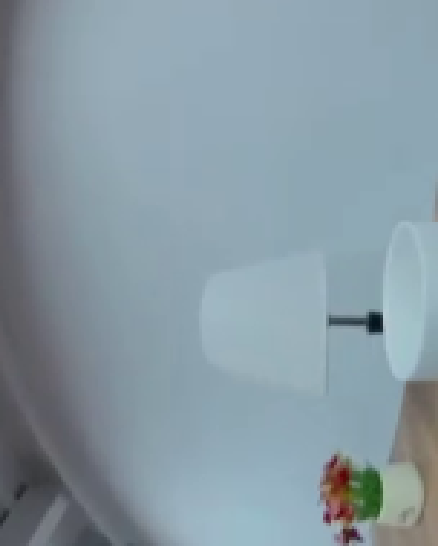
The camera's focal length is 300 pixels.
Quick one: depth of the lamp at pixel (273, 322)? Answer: 343 mm.
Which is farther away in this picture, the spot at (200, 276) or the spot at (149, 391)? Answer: The spot at (149, 391).
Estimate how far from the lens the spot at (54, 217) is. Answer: 860 mm.
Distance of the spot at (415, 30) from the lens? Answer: 408 mm.
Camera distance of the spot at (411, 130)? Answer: 468 mm.
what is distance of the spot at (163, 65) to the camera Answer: 620 mm.
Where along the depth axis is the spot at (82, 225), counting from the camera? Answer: 829 mm.
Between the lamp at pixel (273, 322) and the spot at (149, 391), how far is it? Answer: 756 mm.
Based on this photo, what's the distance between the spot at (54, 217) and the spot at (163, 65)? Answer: 498 mm.
